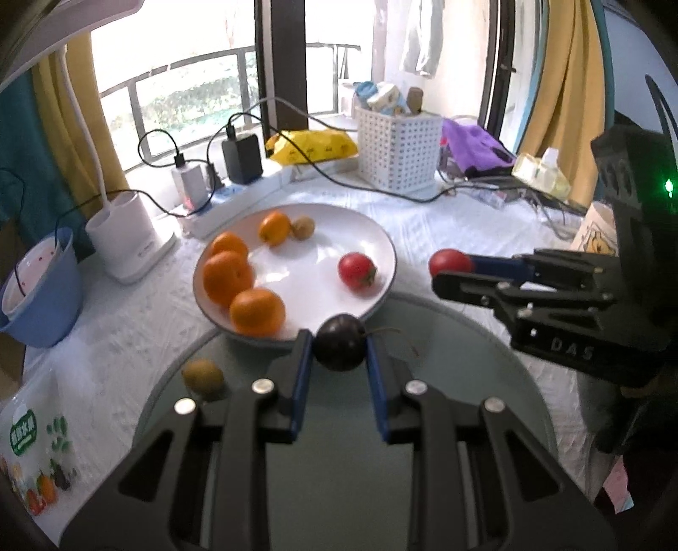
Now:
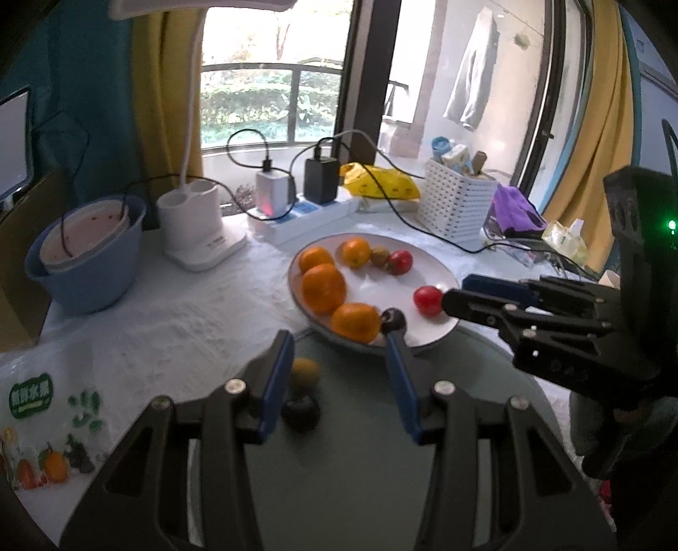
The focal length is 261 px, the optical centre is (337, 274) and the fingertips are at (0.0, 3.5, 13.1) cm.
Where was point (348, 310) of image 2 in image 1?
[243, 301]
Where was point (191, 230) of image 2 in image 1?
[119, 245]
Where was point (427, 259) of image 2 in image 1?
[359, 220]
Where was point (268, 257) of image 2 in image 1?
[193, 253]
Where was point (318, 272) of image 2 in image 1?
[215, 263]
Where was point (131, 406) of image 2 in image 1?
[86, 424]
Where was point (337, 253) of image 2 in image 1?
[254, 234]
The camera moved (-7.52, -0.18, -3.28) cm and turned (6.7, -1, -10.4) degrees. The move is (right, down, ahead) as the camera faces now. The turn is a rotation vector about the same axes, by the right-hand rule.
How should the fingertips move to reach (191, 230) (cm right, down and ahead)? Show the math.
Same point in image 1: (119, 245)
Lens distortion: too large to triangulate
Estimated depth ≈ 27.6 cm
Right of the camera ≈ -17.5 cm
Down from the camera ≈ -5.3 cm
From the fingertips = (right, down, depth) - fingertips = (-17.5, -5.3, 27.6) - (0.0, 3.5, 13.1) = (-17.5, -8.8, 14.5) cm
Between the fingers? no
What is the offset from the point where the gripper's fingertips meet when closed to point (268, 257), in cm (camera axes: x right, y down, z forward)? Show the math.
Same point in image 1: (193, 253)
Lens distortion: too large to triangulate
Estimated depth ≈ 31.0 cm
Right of the camera ≈ -8.4 cm
Down from the camera ≈ -2.1 cm
From the fingertips = (right, down, depth) - fingertips = (-8.4, -2.1, 31.0) - (0.0, 3.5, 13.1) = (-8.4, -5.6, 17.9) cm
Between the fingers? no
